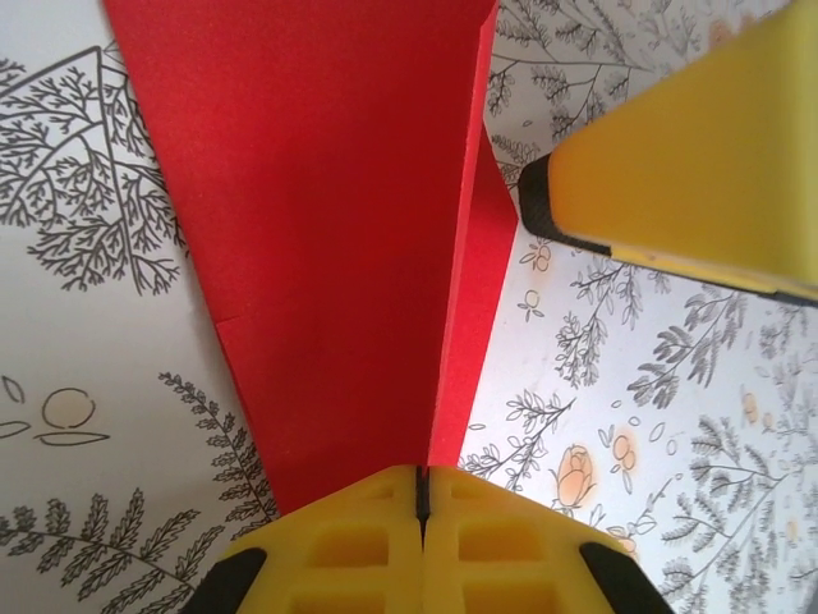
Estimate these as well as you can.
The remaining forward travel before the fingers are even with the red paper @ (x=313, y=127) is 0.05 meters.
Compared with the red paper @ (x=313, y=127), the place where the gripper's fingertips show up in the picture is lower.
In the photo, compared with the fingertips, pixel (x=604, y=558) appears lower.
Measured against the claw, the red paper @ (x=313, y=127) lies left.
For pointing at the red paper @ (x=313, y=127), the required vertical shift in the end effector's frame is up.
